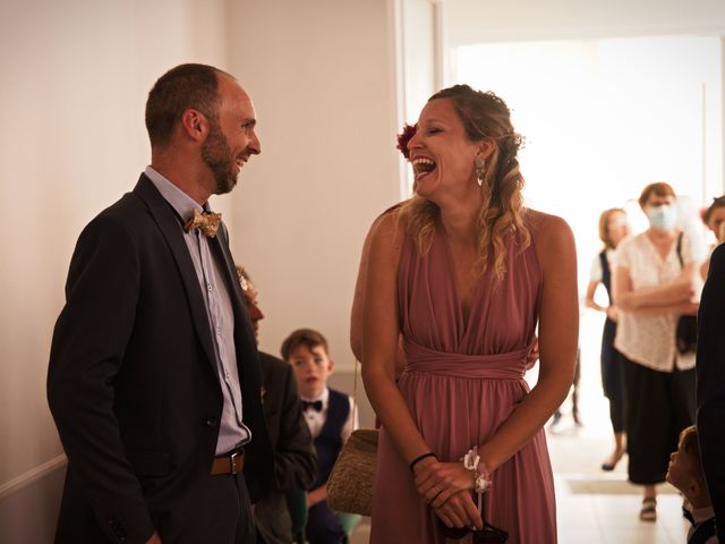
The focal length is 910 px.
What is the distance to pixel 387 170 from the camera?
15.5 ft

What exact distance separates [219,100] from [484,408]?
956mm

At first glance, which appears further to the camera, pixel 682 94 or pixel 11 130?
pixel 682 94

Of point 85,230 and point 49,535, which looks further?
point 49,535

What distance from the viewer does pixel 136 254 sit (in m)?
1.88

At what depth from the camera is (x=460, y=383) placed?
7.11 feet

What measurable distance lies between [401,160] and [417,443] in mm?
2597

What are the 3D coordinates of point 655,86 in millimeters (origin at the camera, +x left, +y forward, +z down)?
(-3067, 9492, -1940)

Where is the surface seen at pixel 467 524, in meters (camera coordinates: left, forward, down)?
(-0.24, 2.06, 0.57)

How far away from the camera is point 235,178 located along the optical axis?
218 cm

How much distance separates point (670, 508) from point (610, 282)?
1776mm

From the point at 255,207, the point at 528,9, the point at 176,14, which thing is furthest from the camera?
the point at 528,9

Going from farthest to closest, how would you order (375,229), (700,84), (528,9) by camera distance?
(700,84) > (528,9) > (375,229)

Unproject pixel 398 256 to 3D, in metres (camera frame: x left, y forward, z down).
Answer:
(-0.09, 2.26, -0.04)

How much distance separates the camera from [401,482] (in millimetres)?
2176

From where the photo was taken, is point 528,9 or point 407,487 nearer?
point 407,487

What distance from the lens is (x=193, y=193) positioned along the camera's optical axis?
2.12 m

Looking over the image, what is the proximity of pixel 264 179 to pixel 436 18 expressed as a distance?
1.22 metres

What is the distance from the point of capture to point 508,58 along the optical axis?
400 inches

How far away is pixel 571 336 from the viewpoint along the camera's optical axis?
2.15 metres

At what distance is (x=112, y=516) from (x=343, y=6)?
3.44 meters

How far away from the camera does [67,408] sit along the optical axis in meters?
1.81

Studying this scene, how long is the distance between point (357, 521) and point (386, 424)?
2.01m
